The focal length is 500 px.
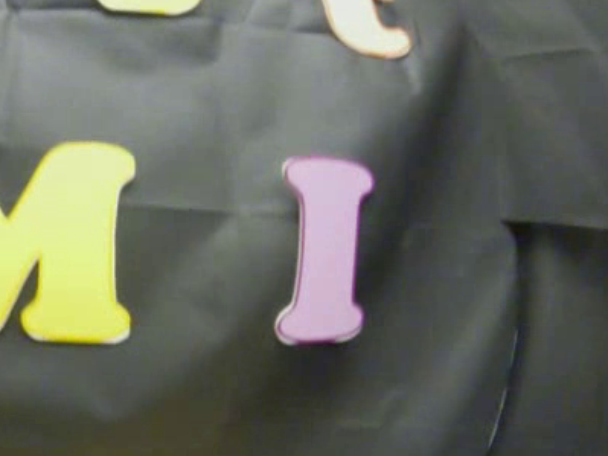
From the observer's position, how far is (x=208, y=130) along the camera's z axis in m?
0.74

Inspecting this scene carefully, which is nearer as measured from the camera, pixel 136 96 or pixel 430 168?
pixel 136 96

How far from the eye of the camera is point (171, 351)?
2.201ft

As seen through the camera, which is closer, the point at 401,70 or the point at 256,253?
the point at 256,253

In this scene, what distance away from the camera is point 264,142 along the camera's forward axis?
0.78m

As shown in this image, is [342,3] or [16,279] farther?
[342,3]

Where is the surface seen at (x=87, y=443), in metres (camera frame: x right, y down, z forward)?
(-0.300, 0.362, 0.606)

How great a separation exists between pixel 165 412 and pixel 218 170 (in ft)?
1.38

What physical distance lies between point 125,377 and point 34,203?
31.9 centimetres

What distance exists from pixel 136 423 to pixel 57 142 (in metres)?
0.49

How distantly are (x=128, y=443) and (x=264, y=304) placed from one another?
31.6 cm

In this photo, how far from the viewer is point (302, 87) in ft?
2.69

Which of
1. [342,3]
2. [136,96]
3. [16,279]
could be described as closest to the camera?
[16,279]

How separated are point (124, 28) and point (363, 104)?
1.383 ft

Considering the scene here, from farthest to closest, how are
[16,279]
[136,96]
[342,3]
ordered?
[342,3] → [136,96] → [16,279]

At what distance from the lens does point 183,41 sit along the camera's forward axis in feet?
2.48

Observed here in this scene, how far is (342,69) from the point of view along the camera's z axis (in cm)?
85.9

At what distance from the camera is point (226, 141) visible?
2.462ft

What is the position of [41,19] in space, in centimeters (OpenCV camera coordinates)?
(-36.5, -41.2, 66.8)

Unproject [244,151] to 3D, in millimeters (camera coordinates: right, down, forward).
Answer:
(-85, -132, 760)

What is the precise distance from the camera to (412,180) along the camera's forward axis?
34.36 inches

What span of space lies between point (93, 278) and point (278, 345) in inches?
11.95

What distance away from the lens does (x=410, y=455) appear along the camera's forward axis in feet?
2.74
